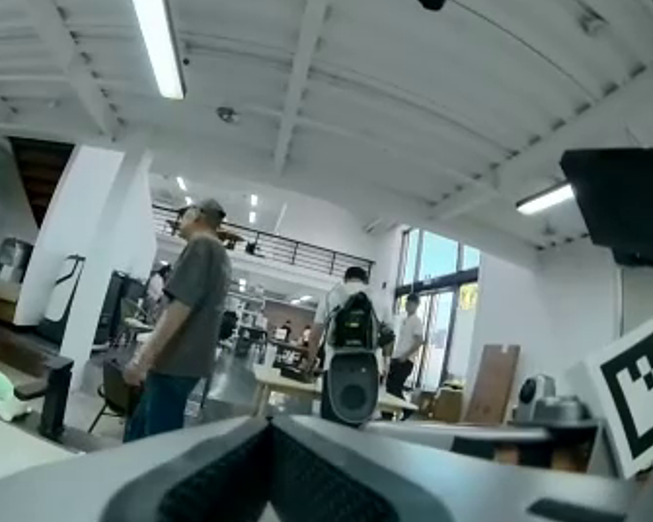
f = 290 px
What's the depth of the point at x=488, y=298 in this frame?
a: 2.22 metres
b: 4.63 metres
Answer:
b
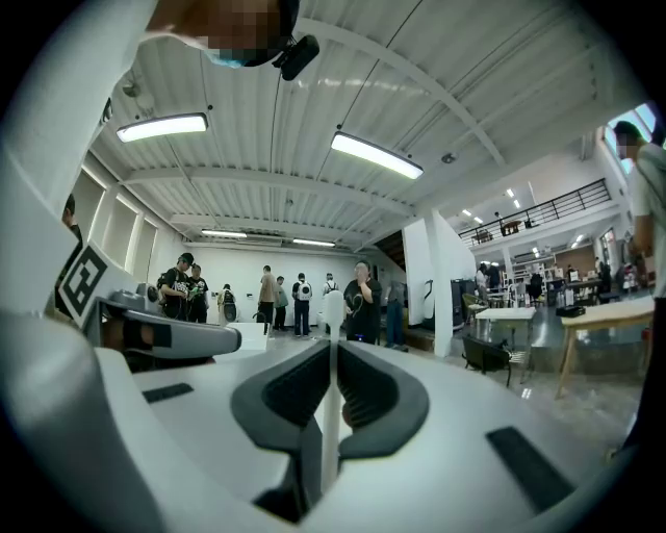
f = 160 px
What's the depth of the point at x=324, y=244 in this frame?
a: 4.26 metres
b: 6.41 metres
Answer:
a
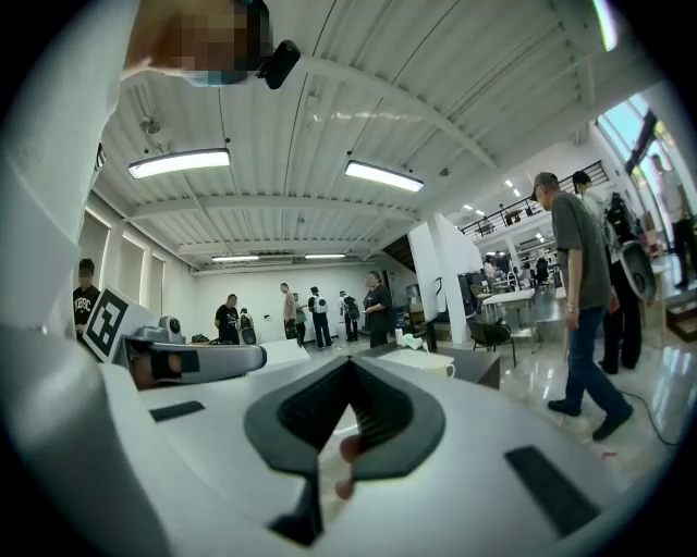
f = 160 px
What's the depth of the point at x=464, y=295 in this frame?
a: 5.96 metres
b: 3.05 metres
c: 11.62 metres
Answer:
b
